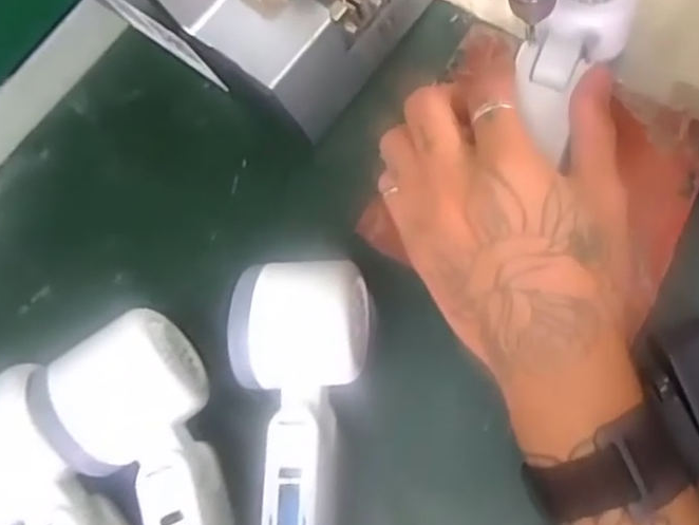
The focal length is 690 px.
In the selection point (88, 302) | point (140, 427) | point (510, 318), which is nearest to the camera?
point (510, 318)

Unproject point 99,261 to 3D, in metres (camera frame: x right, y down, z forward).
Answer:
(-0.130, -0.004, 0.418)

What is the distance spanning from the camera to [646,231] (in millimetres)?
311

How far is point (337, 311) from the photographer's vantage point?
1.147 feet

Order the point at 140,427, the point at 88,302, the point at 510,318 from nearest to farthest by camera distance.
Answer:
the point at 510,318, the point at 140,427, the point at 88,302

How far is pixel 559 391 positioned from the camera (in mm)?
279

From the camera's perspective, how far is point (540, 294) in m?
0.270

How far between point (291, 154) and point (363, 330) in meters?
0.119

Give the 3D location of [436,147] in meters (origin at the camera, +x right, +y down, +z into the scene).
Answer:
(0.037, -0.049, 0.286)

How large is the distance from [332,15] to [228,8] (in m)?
0.049

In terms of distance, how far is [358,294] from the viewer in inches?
13.85

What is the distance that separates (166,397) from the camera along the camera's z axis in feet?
1.148

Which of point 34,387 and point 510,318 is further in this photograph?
point 34,387

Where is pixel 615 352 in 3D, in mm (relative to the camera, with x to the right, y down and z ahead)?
(107, 37, 270)

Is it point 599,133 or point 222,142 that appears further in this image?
point 222,142

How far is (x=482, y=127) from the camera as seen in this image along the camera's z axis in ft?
0.912

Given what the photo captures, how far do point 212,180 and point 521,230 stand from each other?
8.31 inches

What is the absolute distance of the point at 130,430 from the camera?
0.348m

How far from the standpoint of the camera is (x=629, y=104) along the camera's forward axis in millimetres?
322

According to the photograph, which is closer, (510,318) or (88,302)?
(510,318)

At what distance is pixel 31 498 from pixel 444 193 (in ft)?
0.735

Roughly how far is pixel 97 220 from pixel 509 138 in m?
0.250

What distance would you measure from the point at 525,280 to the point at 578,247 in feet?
0.082
